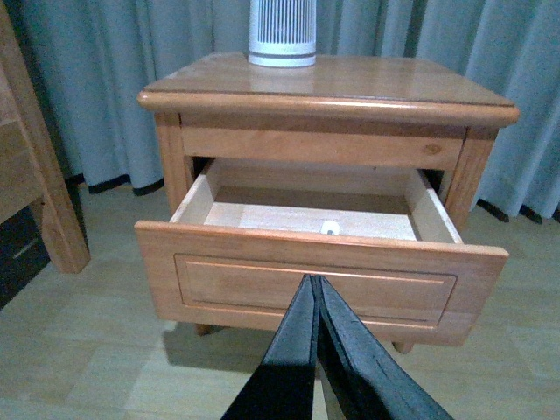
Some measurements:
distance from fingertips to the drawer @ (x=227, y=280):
29 centimetres
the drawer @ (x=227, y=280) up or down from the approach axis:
down
